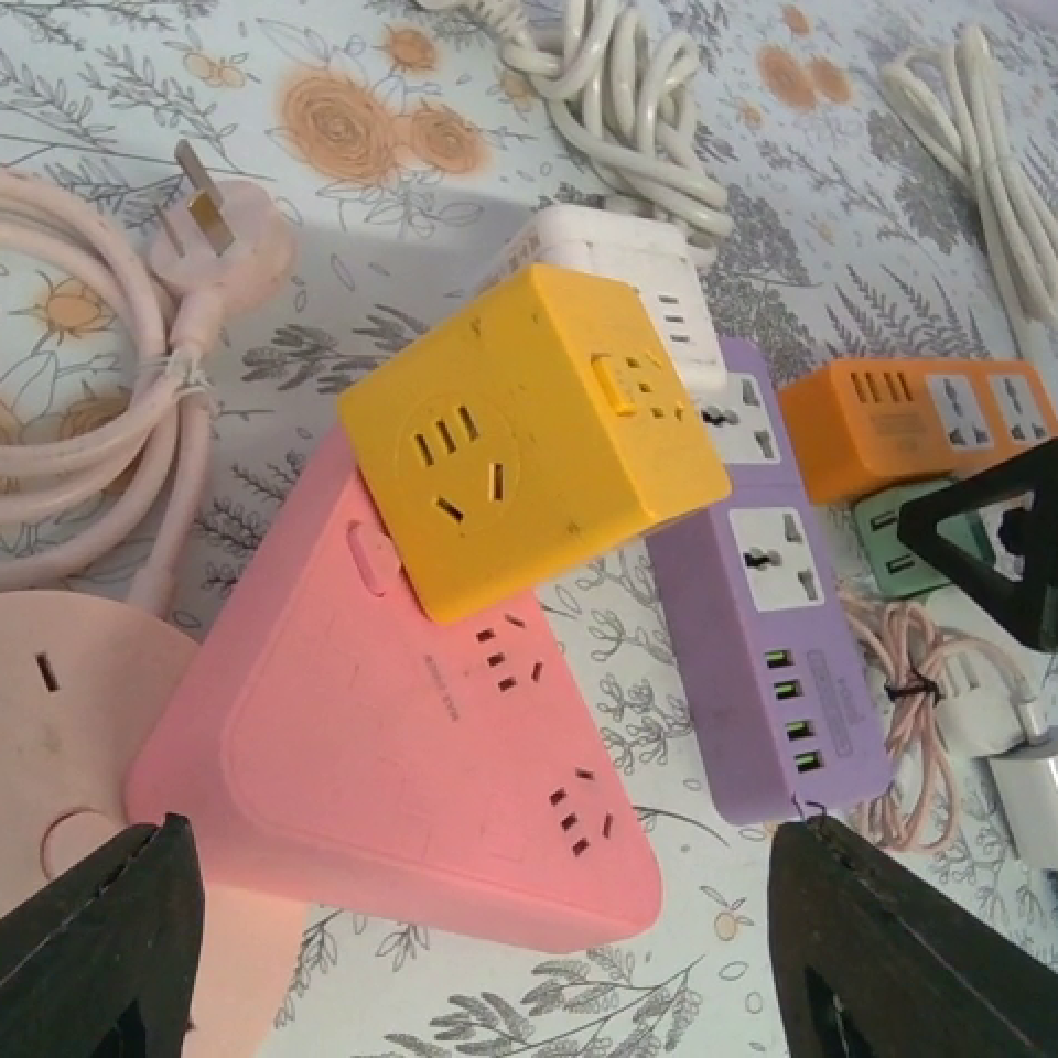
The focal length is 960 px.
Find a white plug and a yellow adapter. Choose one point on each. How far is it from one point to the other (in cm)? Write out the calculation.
White plug: pixel (574, 236), depth ≈ 26.9 cm
Yellow adapter: pixel (527, 435), depth ≈ 19.5 cm
Offset in the image plane ≈ 6.6 cm
Depth offset = 26.9 − 19.5 = 7.4 cm
Distance = √(offset in the image plane² + depth offset²) = √(6.6² + 7.4²) = 9.9 cm
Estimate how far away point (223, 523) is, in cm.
24.8
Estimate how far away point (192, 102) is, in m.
0.290
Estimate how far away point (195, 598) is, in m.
0.238
